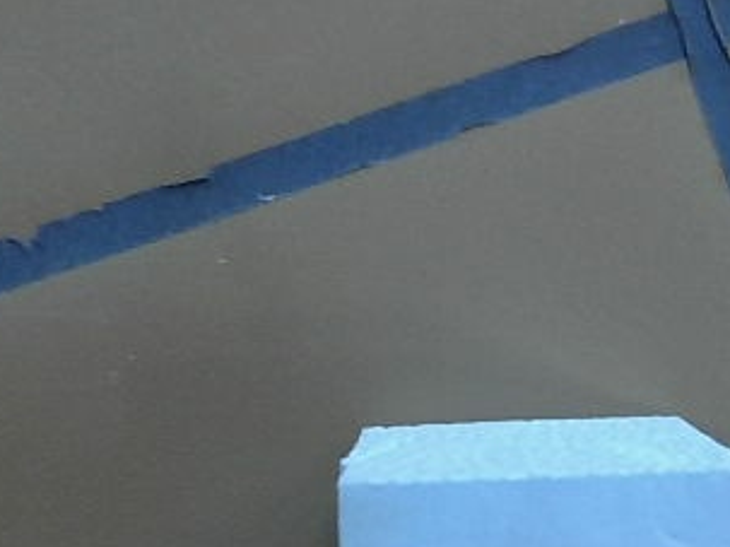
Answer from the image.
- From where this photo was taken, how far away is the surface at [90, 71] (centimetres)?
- The surface at [90, 71] has a depth from the camera of 21.4 cm.
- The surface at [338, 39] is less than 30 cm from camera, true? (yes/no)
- yes
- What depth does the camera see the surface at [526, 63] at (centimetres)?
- The distance from the camera to the surface at [526, 63] is 20.9 cm.
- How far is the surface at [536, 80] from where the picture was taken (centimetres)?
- The z-distance from the camera to the surface at [536, 80] is 20.9 cm.
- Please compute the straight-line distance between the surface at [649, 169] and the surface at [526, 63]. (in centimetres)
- The Euclidean distance from the surface at [649, 169] to the surface at [526, 63] measures 3.1 cm.
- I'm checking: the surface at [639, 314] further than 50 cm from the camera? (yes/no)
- no
